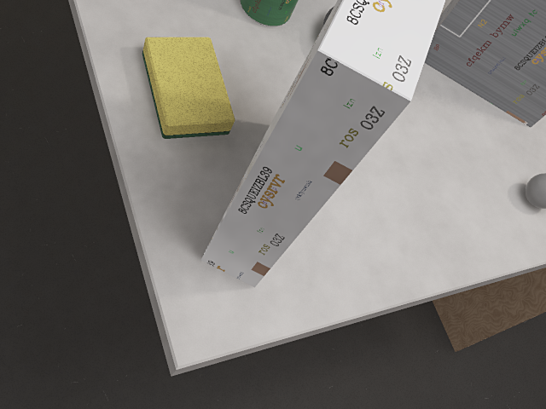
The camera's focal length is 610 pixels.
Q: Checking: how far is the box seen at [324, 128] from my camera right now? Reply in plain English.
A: By my estimate, the box seen at [324, 128] is 0.372 metres from the camera.
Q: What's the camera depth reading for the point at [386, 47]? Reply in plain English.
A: The estimated depth of the point at [386, 47] from the camera is 0.343 metres.
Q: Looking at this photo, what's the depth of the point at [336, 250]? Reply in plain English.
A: The estimated depth of the point at [336, 250] from the camera is 0.628 metres.
